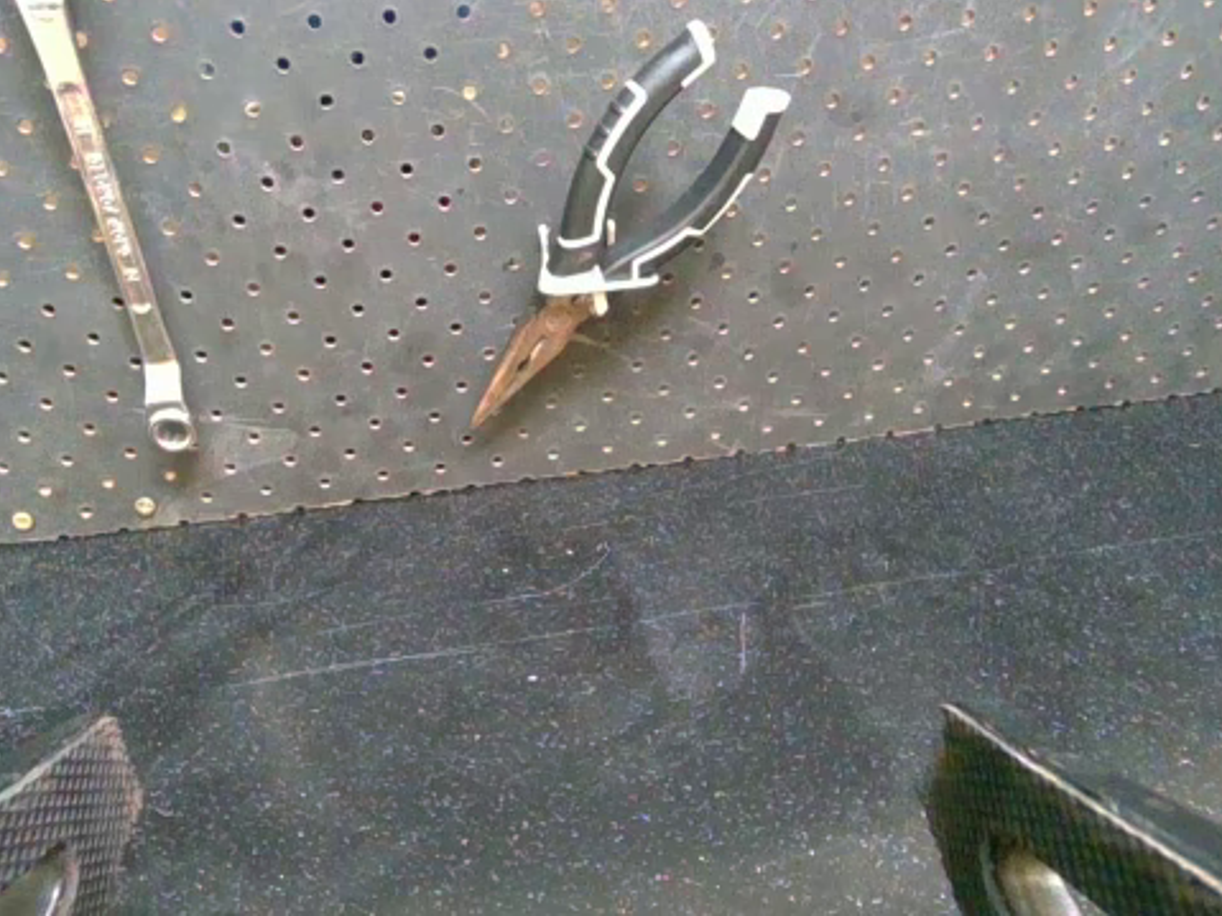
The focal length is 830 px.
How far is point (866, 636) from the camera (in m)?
0.297
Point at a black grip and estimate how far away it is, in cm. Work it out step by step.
Pixel: (654, 243)
Endpoints: (622, 282), (784, 95)
Size in the image = √((784 - 622)² + (282 - 95)²) = 247 px
True size ≈ 8.2 cm
Distance from the camera = focal length · true size / size in the image = 830 · 8.2 / 247 = 27.6 cm
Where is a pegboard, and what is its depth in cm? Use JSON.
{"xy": [1026, 238], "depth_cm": 36.1}
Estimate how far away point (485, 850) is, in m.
0.240
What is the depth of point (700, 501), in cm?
36.3
